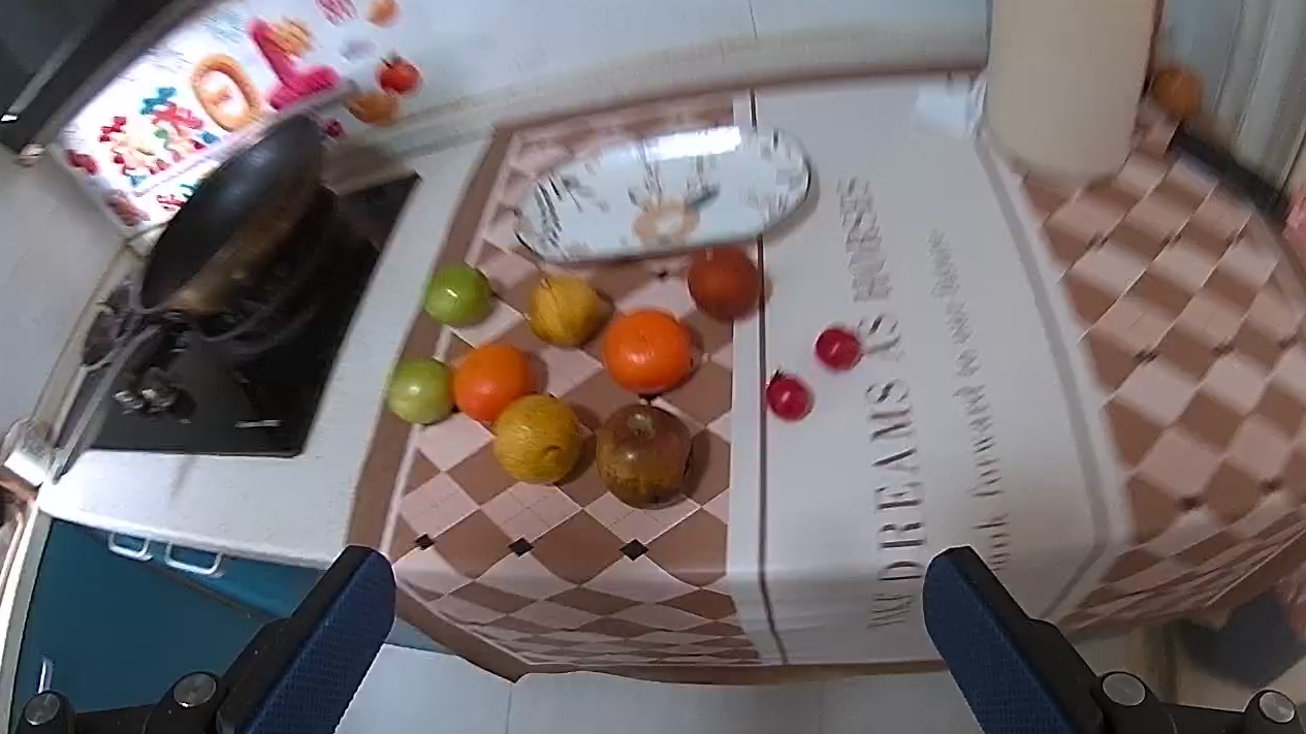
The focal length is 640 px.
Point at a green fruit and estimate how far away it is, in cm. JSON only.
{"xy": [418, 391], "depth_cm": 49.8}
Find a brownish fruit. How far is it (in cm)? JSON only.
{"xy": [642, 448], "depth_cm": 40.0}
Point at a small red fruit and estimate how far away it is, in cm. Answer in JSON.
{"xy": [786, 391], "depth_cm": 43.2}
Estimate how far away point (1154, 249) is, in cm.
42.6
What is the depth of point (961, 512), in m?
0.364
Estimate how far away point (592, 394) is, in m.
0.492
